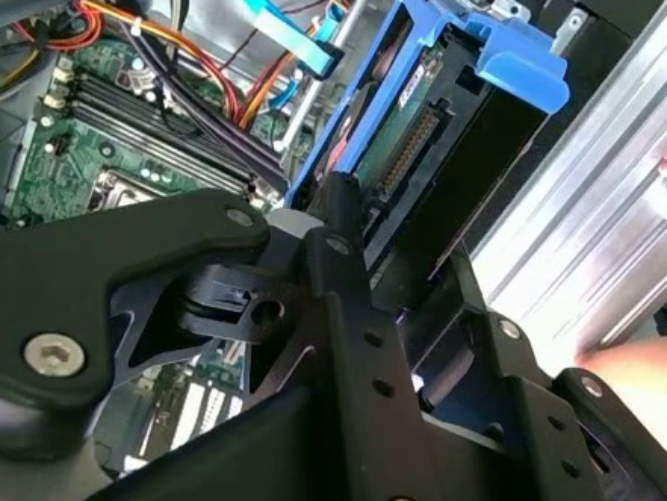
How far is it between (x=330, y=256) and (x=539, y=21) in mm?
181

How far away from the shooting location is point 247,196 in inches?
17.09

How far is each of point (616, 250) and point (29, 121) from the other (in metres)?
0.46

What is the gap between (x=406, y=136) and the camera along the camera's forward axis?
0.465ft

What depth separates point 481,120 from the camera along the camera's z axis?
0.13m

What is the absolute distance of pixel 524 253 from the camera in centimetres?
49.1

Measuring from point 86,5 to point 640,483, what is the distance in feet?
1.08

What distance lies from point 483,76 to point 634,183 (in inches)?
15.39

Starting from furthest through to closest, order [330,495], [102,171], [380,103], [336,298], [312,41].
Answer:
[102,171] → [312,41] → [380,103] → [336,298] → [330,495]

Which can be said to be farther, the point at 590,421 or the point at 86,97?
the point at 86,97

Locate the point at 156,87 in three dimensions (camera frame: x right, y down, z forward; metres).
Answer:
(-0.115, -0.106, 0.394)

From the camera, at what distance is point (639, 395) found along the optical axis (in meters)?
0.46

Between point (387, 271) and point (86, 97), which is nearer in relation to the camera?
point (387, 271)

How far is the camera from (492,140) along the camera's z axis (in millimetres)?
132

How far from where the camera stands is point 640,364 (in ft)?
1.57

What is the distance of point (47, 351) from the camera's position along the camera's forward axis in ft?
0.22

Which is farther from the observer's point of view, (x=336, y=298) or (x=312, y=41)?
(x=312, y=41)

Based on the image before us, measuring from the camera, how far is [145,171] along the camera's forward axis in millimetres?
431

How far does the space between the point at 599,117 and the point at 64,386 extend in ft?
1.47

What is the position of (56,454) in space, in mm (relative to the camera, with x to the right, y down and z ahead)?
(-31, 23, 67)

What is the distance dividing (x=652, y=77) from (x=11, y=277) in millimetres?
454

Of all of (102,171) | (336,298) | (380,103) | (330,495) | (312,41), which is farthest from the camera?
(102,171)

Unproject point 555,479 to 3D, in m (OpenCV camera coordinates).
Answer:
(0.031, 0.031, 0.080)
